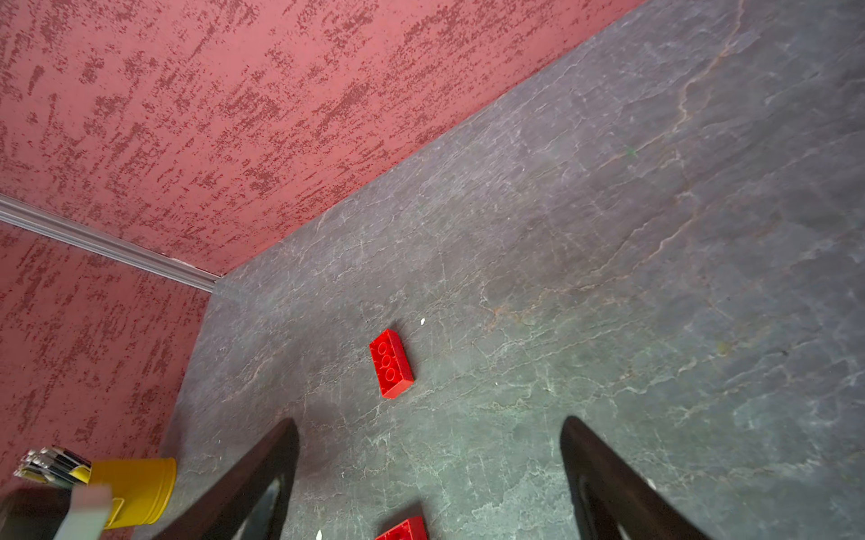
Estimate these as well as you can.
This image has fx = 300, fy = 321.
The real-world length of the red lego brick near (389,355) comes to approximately 6.9 cm.
